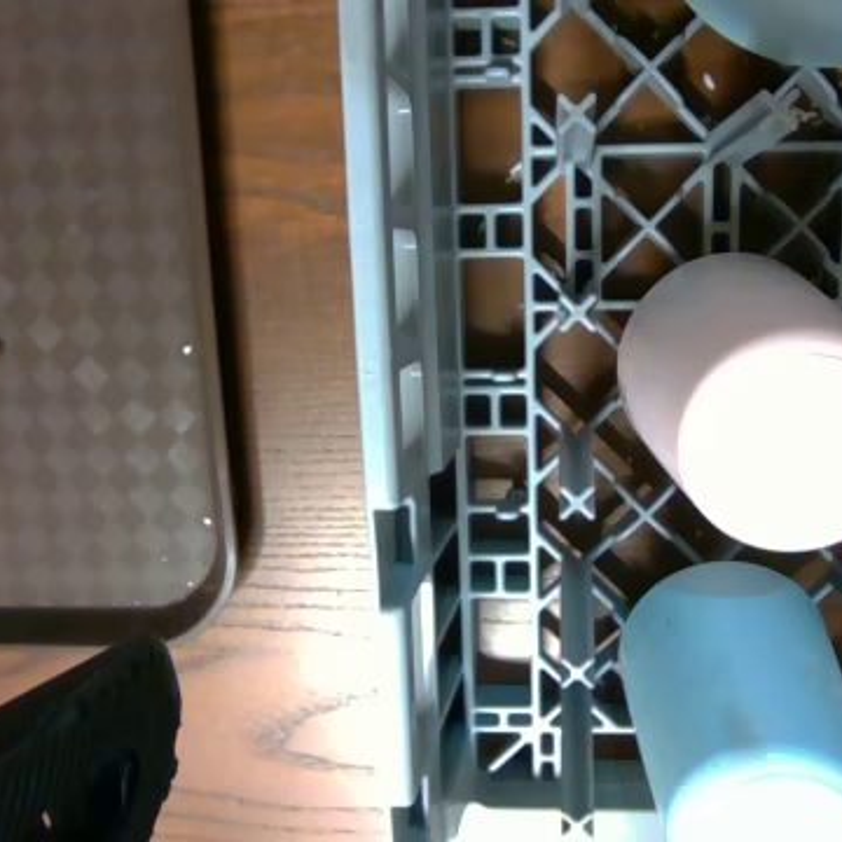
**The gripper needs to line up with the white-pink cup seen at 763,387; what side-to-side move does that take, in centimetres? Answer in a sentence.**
The side-to-side move that centers the gripper on the white-pink cup seen at 763,387 is 5.2 centimetres right.

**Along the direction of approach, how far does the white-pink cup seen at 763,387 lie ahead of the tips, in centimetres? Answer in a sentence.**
Along where the gripper points, the separation between its tips and the white-pink cup seen at 763,387 is 9.0 centimetres.

